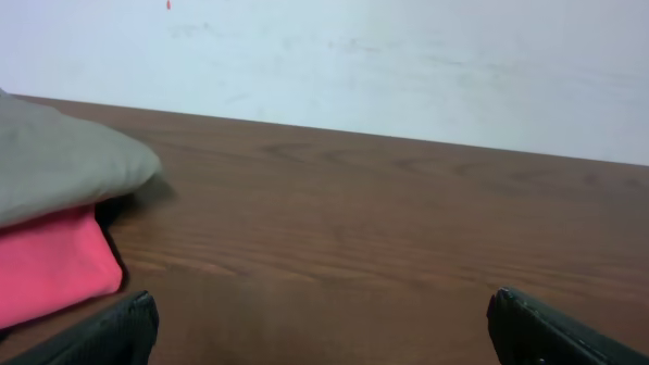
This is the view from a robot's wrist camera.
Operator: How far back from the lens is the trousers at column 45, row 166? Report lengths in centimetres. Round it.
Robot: 28 centimetres
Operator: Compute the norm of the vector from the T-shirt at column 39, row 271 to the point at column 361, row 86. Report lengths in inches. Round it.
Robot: 19 inches
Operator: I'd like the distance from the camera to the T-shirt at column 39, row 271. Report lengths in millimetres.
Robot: 248 millimetres
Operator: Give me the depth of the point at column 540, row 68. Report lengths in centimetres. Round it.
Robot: 57 centimetres
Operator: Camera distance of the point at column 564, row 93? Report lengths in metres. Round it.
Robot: 0.60 metres
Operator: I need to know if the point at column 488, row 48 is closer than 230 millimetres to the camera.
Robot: Nope
